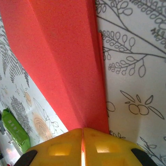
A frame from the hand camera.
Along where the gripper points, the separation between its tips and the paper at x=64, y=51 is 0.005 m.
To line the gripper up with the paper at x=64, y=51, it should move 0.011 m left and 0.056 m up.
